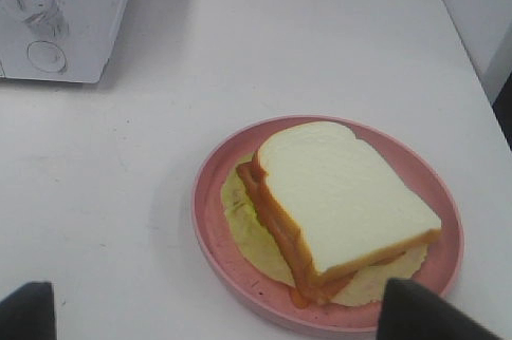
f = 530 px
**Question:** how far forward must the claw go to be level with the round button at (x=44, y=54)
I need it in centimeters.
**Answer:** Approx. 41.0 cm.

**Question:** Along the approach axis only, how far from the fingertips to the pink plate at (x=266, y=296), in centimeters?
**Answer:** Something like 22.2 cm.

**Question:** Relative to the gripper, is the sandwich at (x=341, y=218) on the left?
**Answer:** no

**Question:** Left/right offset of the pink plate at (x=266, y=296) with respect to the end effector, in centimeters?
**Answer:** 3.9 cm to the right, more or less.

